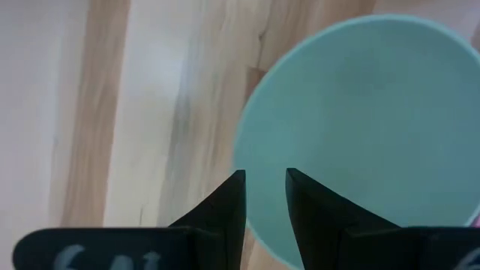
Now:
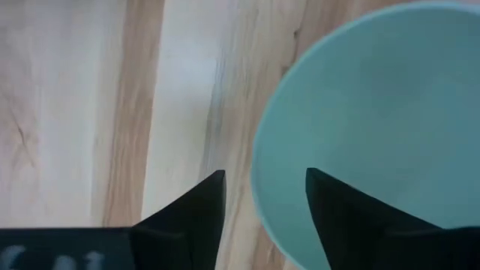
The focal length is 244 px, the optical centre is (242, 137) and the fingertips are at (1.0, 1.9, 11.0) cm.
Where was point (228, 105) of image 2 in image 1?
[194, 104]
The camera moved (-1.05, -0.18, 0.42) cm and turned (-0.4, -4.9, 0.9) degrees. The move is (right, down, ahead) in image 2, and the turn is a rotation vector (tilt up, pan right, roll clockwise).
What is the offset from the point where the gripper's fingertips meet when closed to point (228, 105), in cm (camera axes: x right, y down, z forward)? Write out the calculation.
In image 1: (194, 104)
Lens distortion: small
With the camera's turn undone = (194, 104) rotated by (0.4, 4.9, -0.9) degrees = (215, 103)
Disparity in x = 215 - 228 = -13 px
Pixels from centre = 215 - 242 = -27 px
Depth = (focal length * move right - pixels from centre * move ahead) / disparity = (244 * (-1.05) - (-27) * 0.42) / (-13) = (-256.2 - (-11.34)) / (-13) = -244.86 / (-13) = 18.8 cm
Right of the camera = (x - centre x) * depth / focal length = (228 - 242) * 18.8 / 244 = -1.1 cm
Down from the camera = (y - centre y) * depth / focal length = (105 - 137) * 18.8 / 244 = -2.5 cm
From the fingertips = (right, down, depth) - fingertips = (-1.1, -2.5, 18.8) - (1.0, 1.9, 11.0) = (-2.1, -4.4, 7.8) cm
Would closing now pinch that exact spot? no
